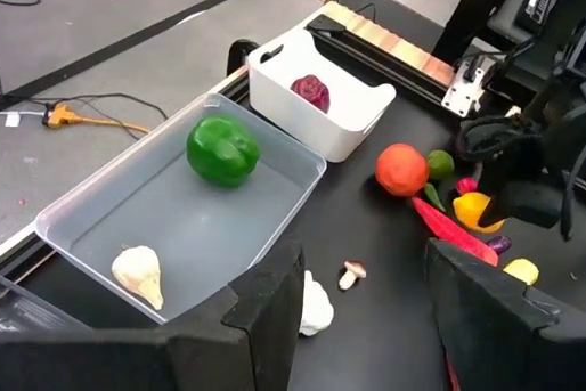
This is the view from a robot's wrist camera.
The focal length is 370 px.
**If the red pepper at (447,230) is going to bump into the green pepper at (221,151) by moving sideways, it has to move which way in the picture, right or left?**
Left

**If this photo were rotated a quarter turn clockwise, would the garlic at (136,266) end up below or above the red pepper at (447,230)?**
Above

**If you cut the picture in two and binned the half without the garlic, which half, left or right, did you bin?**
Right

